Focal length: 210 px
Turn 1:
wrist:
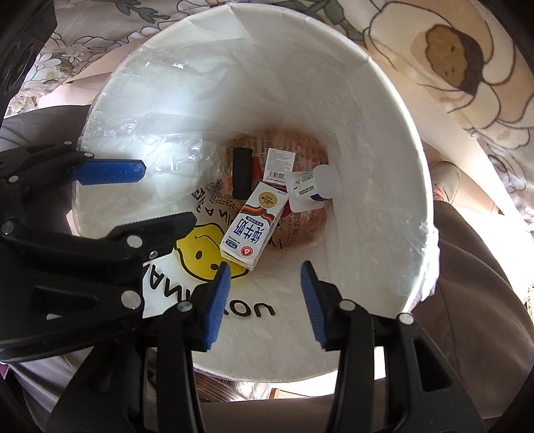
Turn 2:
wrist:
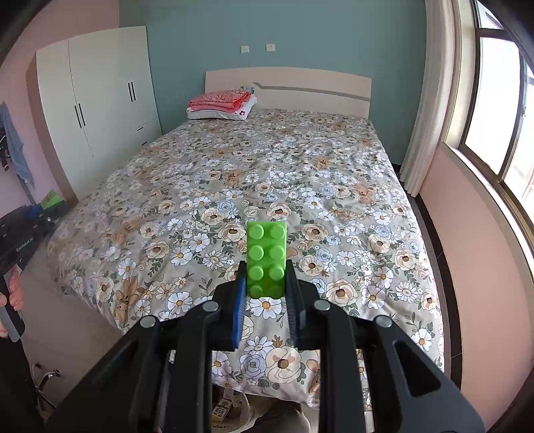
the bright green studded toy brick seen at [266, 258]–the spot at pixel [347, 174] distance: 0.99 meters
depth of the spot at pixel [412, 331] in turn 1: 0.06 meters
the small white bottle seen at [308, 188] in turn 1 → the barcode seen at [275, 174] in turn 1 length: 0.06 meters
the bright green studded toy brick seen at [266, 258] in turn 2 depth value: 0.11 meters
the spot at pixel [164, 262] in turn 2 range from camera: 0.60 meters
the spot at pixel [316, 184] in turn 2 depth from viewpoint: 0.91 meters
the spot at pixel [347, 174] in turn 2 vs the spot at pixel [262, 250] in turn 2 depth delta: 0.86 meters
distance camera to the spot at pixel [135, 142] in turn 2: 2.14 meters
